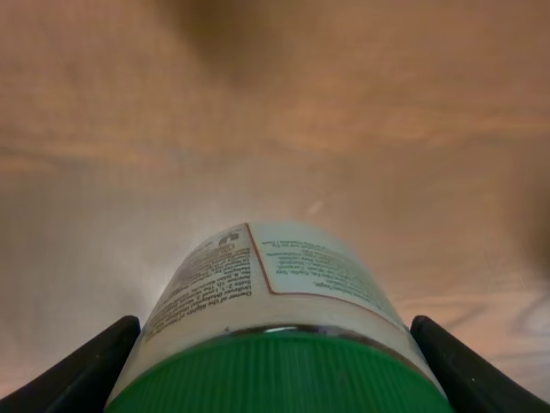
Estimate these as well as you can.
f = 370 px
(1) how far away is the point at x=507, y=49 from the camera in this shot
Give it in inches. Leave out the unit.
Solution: 14.5
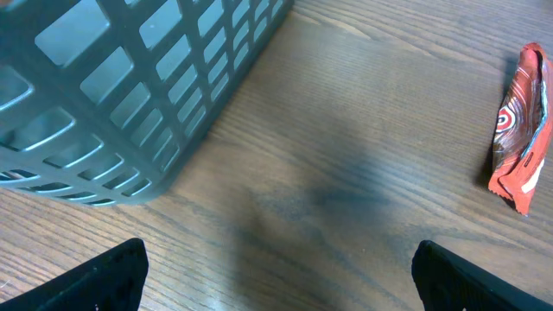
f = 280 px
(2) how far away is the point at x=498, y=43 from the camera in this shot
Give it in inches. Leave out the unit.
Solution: 12.3
